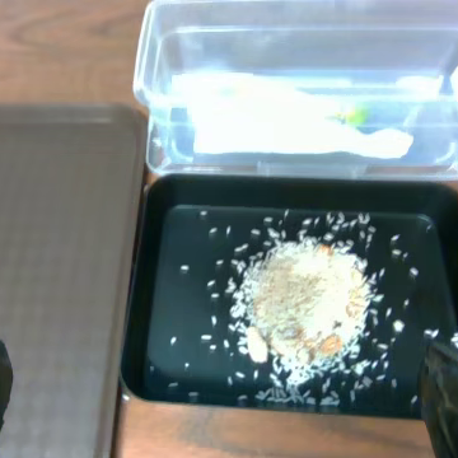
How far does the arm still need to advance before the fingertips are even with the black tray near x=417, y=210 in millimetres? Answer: ~275 mm.
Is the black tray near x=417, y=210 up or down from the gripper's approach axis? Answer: Down.
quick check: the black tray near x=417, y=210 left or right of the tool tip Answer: Right.
